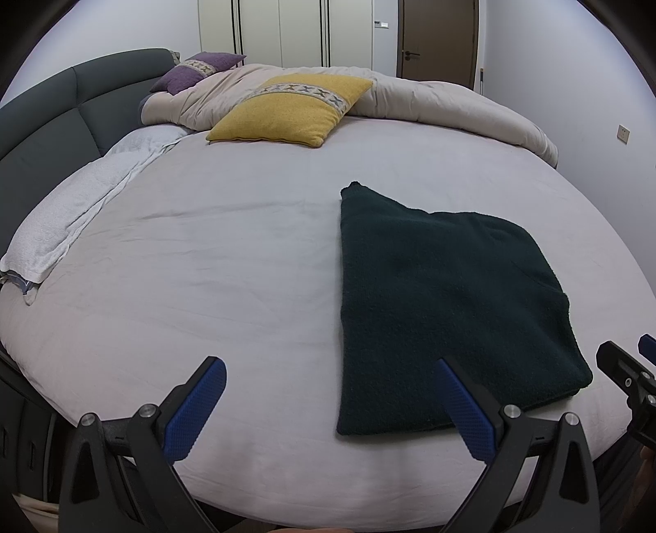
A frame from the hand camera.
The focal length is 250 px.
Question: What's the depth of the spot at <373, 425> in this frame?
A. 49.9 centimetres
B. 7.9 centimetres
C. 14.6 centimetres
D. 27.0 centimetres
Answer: C. 14.6 centimetres

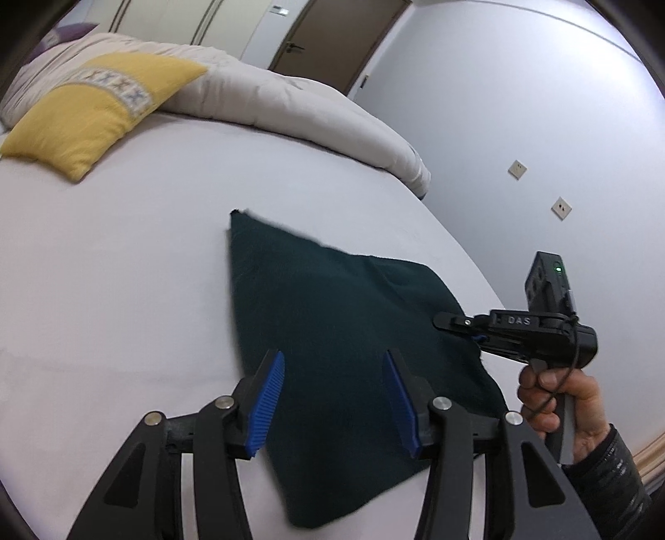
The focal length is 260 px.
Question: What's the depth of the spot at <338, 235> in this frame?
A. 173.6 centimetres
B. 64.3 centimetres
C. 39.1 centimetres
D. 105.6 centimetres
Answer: C. 39.1 centimetres

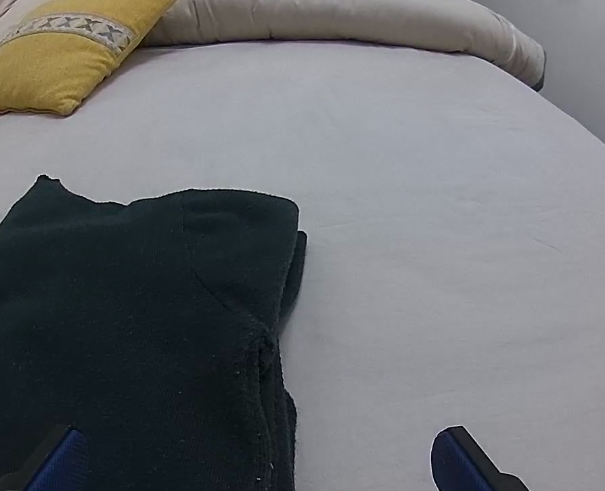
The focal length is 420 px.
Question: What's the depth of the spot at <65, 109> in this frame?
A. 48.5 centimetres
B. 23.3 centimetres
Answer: A. 48.5 centimetres

